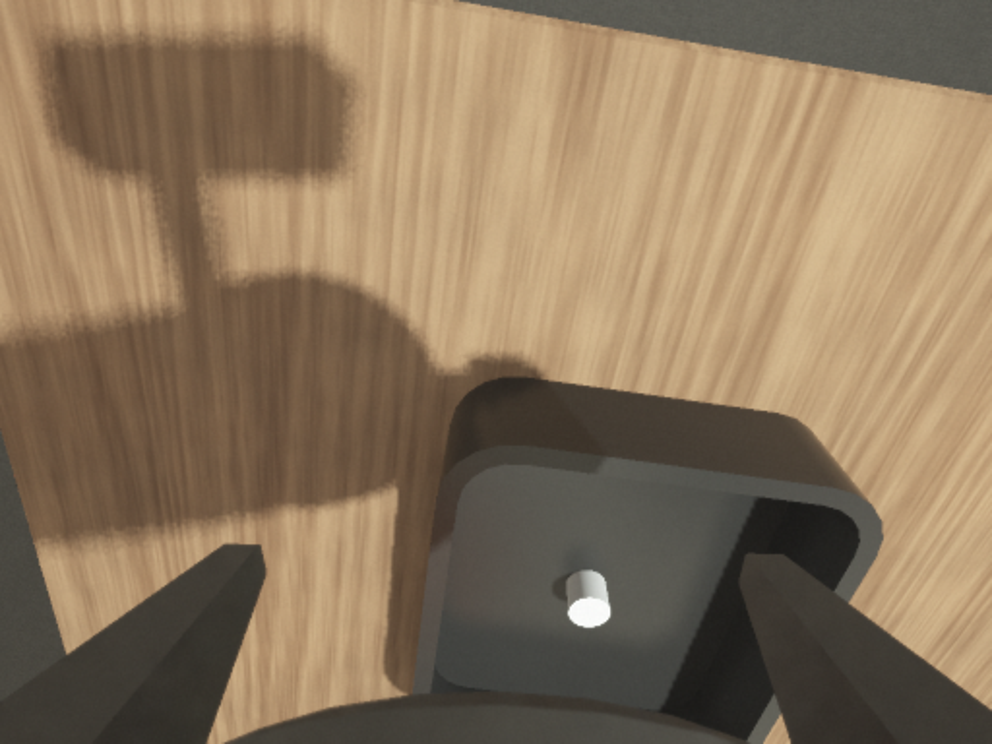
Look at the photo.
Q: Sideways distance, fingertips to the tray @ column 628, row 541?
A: 4.7 cm to the right
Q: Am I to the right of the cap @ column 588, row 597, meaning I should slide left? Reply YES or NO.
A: NO
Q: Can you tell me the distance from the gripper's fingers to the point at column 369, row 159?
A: About 11.5 cm
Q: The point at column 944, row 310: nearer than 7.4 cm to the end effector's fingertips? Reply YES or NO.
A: NO
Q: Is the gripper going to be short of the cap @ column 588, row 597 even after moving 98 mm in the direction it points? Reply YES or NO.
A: NO
